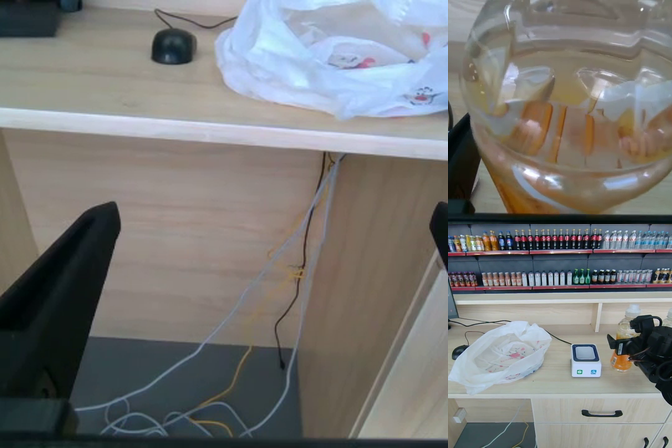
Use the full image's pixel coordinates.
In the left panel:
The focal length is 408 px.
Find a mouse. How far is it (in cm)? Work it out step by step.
Location: (173, 47)
Opposite edges: (152, 46), (196, 46)
Span in pixels = 196 - 152 = 44 px
Physical span: about 5.4 cm
Distance from the camera = focal length * physical span / span in pixels = 408 * 5.4 / 44 = 50.1 cm
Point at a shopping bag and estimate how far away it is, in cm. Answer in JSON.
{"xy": [361, 56], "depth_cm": 50.3}
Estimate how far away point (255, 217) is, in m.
0.987
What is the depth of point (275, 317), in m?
1.190
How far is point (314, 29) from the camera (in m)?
0.541
